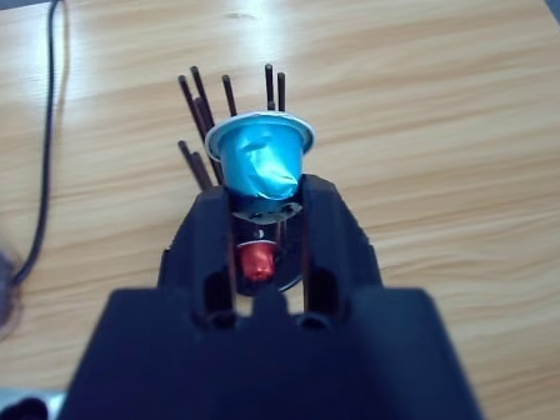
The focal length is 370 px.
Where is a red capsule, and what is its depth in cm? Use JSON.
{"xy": [255, 254], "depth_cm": 29.6}
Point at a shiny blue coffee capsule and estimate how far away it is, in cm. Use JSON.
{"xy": [259, 148], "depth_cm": 11.1}
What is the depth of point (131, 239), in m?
0.351
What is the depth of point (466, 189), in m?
0.361
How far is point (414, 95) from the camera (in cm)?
40.2
